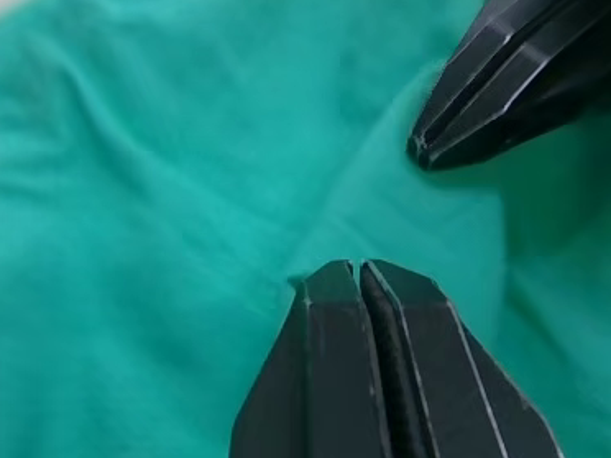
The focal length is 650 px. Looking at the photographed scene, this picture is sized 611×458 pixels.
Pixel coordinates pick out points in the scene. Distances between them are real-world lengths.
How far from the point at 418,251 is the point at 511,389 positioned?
0.069 metres

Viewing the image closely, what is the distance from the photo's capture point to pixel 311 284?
0.080 m

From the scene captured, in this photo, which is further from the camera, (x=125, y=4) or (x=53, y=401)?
(x=125, y=4)

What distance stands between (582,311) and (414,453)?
0.327ft

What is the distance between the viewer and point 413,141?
0.488 ft

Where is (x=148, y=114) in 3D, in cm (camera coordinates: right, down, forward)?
(-4.1, -3.0, 16.8)

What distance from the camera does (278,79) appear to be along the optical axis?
17.8cm

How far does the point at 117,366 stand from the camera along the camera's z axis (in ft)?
0.375

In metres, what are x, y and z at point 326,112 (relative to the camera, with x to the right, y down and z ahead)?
(0.005, -0.031, 0.170)

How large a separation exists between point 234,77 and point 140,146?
0.035 m

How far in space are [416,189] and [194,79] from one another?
0.071 metres

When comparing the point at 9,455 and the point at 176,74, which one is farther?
the point at 176,74

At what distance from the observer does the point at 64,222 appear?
0.140 m

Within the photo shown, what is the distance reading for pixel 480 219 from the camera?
0.473 ft

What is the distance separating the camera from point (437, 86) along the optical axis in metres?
0.155

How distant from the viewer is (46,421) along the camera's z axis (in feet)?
0.355

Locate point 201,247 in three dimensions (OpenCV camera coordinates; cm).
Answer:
(-2.2, 0.4, 13.4)

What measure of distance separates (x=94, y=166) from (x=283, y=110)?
0.165 feet

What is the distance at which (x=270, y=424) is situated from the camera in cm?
6.4

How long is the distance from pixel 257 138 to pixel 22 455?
0.091 meters
